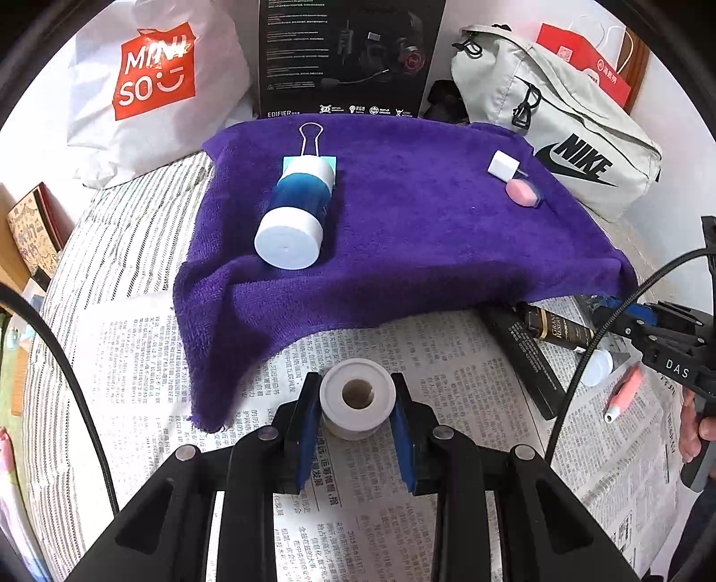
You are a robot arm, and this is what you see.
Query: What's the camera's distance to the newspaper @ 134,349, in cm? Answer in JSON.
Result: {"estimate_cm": 12}
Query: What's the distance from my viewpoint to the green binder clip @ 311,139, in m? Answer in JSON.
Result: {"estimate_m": 0.22}
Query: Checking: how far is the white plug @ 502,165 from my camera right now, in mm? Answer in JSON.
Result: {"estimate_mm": 231}
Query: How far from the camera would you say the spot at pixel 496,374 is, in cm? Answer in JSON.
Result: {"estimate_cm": 14}
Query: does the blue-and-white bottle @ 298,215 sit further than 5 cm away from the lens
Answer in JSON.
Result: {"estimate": true}
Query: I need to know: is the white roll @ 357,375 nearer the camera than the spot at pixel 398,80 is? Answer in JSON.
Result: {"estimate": true}
